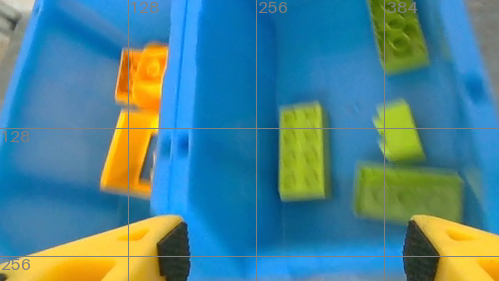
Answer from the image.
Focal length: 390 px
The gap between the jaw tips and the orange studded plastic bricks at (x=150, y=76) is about 0.27 m.
